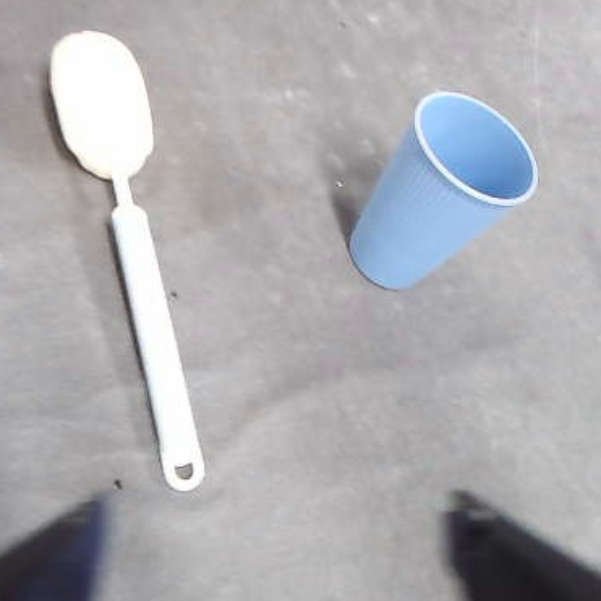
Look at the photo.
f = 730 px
**Relative to the hand, does the blue ribbed cup at x=434, y=214 fall on the left or right?**
right

**Looking at the image, is the brush handle at x=149, y=311 situated on the gripper's left or right?**
left

**What is the projected distance from the fingertips to the blue ribbed cup at x=434, y=214 along the approach direction, in inches?**
12.1

**How far forward of the tool tip is the brush handle at x=149, y=311, along the tool axis, in inches?**
10.2

